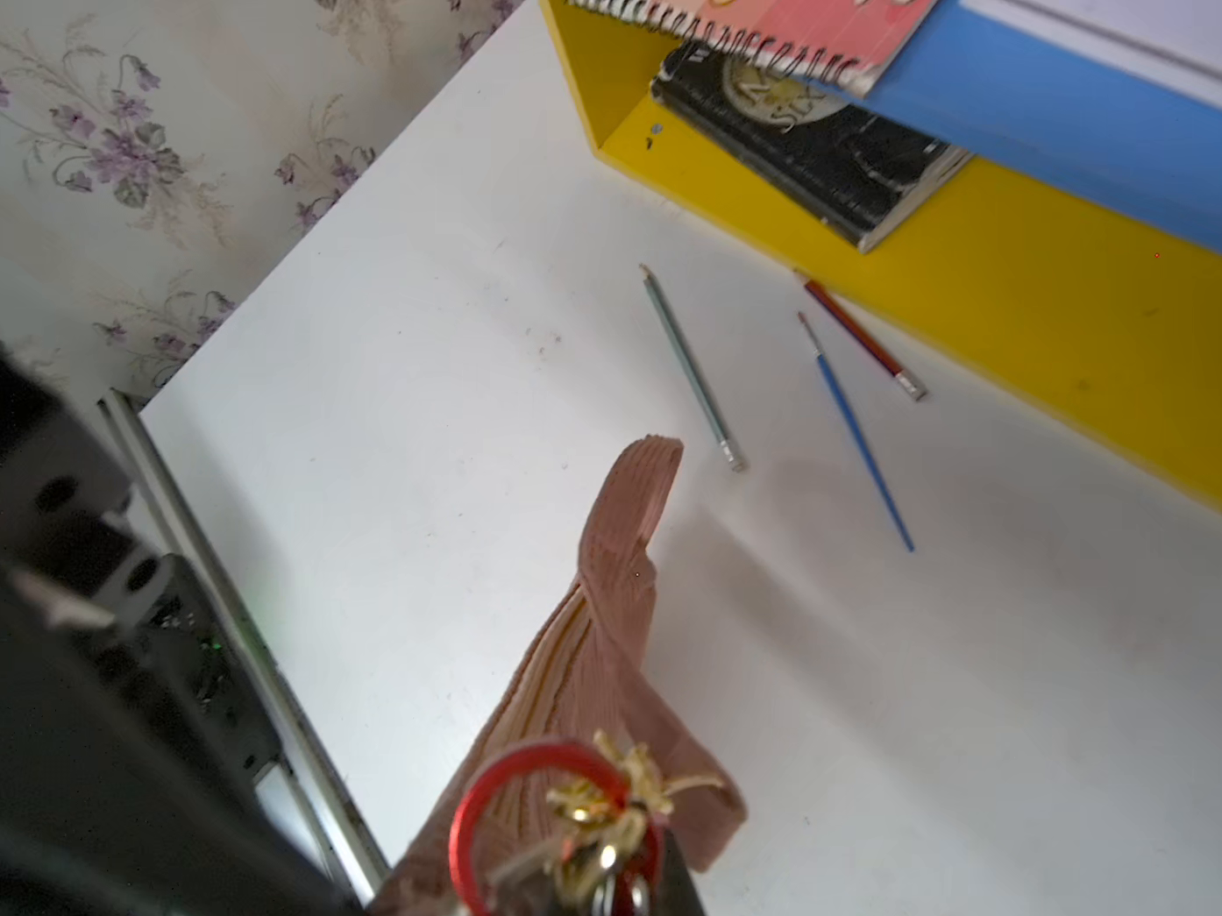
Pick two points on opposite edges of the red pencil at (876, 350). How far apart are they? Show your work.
True size: about 10.4 cm
Opposite edges: (806, 281), (923, 397)
Apparent size = sqrt((923 - 806)^2 + (397 - 281)^2) = 165 px
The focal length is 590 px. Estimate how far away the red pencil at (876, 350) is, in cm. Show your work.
Distance = focal length * true size / apparent size = 590 * 10.4 / 165 = 37.2 cm
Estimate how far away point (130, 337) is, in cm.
56.7
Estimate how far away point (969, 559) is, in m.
0.321
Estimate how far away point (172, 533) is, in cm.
50.4
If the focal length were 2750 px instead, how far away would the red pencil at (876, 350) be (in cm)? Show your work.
Distance = focal length * true size / apparent size = 2750 * 10.4 / 165 = 173.3 cm
